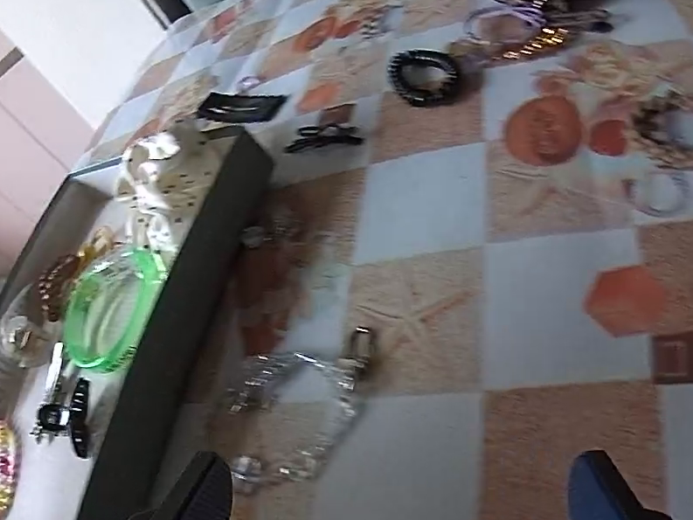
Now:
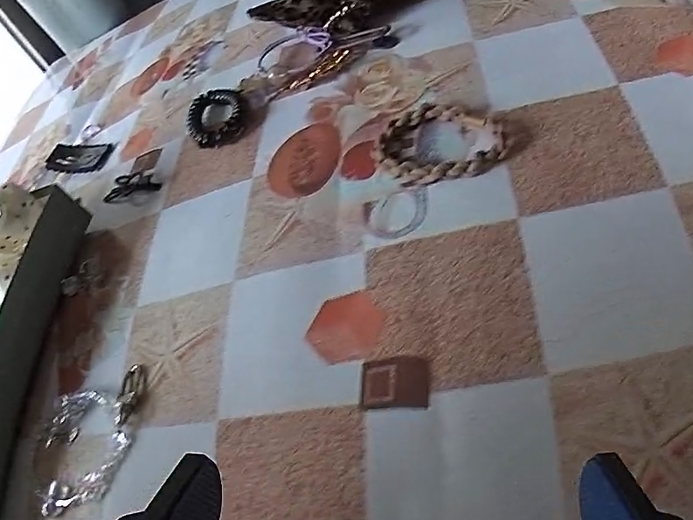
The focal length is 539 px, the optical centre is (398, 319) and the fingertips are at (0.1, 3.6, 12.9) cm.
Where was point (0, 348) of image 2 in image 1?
[176, 295]
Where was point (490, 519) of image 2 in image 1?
out of view
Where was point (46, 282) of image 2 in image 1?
[227, 230]
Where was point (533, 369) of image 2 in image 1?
out of view
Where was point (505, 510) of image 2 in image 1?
out of view
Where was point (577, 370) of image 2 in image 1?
out of view
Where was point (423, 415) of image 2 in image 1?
out of view
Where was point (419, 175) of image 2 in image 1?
[678, 159]
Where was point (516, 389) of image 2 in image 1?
out of view
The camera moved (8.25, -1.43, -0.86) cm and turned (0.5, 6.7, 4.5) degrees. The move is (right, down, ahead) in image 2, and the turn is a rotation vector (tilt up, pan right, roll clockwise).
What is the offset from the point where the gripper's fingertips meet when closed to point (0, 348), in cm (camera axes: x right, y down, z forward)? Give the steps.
Same point in image 1: (176, 295)
Lens distortion: too large to triangulate
Depth by eye ~ 23.3 cm
Right of the camera ~ -21.6 cm
Down from the camera ~ 1.5 cm
From the fingertips = (right, down, depth) - fingertips = (-21.6, 1.5, 23.3) - (0.1, 3.6, 12.9) = (-21.7, -2.1, 10.4) cm
Between the fingers? no
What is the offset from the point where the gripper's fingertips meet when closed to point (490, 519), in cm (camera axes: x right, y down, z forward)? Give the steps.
Same point in image 1: out of view, so can't triangulate
Depth by eye ~ 15.6 cm
Right of the camera ~ 2.8 cm
Down from the camera ~ 6.1 cm
From the fingertips = (right, down, depth) - fingertips = (2.8, 6.1, 15.6) - (0.1, 3.6, 12.9) = (2.7, 2.5, 2.7) cm
Between the fingers? no
